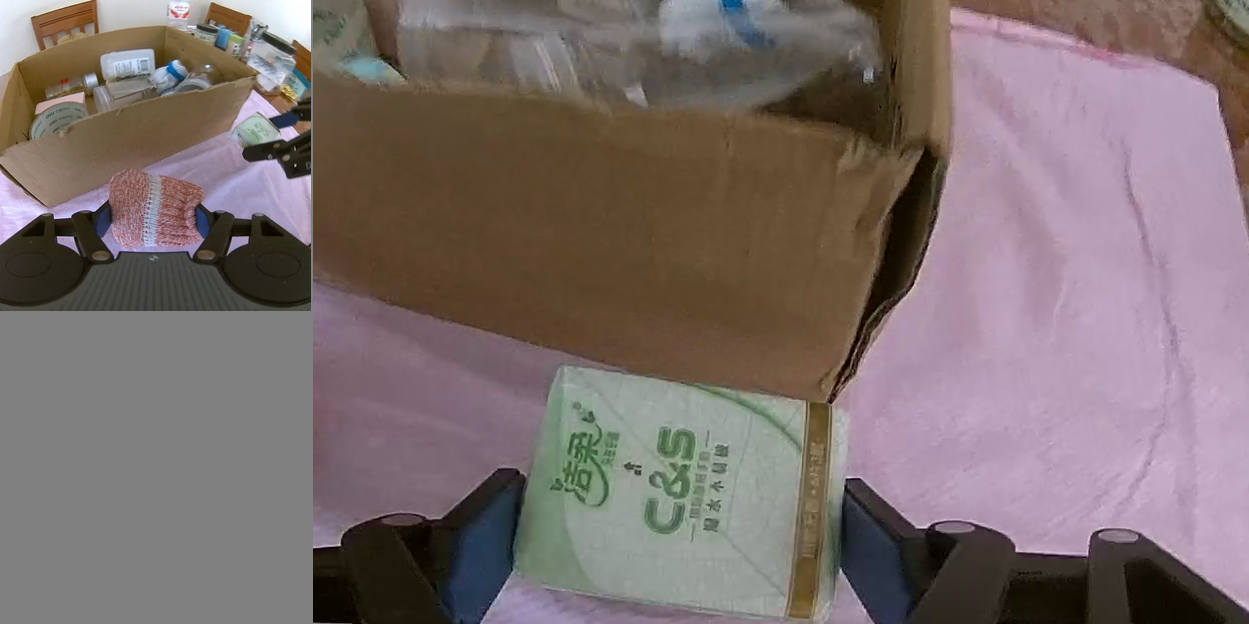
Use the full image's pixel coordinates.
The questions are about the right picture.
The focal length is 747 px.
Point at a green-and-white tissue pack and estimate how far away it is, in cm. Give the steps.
Position in the image: (687, 496)
Edge pixels: (529, 473), (837, 519)
Size in the image = √((837 − 529)² + (519 − 473)²) = 311 px
Real size ≈ 5.3 cm
Depth = focal length × real size ÷ size in the image = 747 × 5.3 ÷ 311 = 12.7 cm
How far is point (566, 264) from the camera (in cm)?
16.9
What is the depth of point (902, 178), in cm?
12.1
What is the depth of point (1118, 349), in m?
0.217
